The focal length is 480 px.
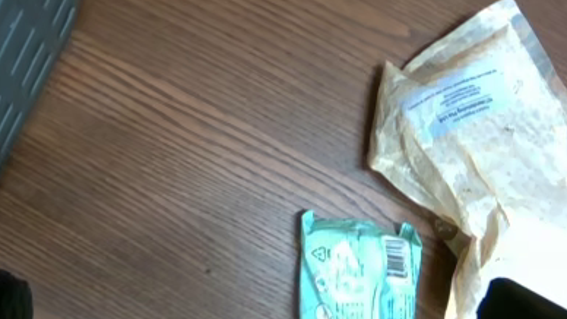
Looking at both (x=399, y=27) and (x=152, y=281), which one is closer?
(x=152, y=281)

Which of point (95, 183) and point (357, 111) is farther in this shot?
point (357, 111)

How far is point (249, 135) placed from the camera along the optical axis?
323 mm

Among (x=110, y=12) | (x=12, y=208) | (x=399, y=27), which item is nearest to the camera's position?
(x=12, y=208)

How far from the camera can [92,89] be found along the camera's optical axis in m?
0.308

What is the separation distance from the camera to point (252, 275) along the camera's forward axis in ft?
1.024

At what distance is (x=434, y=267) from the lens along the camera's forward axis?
33.5 cm

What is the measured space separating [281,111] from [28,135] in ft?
0.553

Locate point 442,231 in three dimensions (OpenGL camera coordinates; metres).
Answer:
(0.107, -0.049, -0.335)

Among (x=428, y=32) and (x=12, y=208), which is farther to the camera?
(x=428, y=32)

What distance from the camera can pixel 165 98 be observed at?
31.6 centimetres

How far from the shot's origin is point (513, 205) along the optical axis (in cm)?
29.0

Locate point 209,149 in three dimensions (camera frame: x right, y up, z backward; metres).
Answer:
(-0.050, 0.007, -0.317)

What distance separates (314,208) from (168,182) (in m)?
0.099

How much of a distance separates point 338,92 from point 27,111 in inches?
8.11

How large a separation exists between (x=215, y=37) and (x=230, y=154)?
84 millimetres

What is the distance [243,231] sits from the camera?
31.5 cm

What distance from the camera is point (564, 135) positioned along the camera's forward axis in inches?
12.36

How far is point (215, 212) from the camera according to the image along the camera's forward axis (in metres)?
0.313

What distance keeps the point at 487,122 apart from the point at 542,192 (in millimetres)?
52

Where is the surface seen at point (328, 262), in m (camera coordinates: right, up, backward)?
(0.027, -0.064, -0.302)

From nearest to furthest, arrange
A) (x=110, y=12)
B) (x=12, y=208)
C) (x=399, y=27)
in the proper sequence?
1. (x=12, y=208)
2. (x=110, y=12)
3. (x=399, y=27)

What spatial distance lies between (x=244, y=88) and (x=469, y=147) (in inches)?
5.87
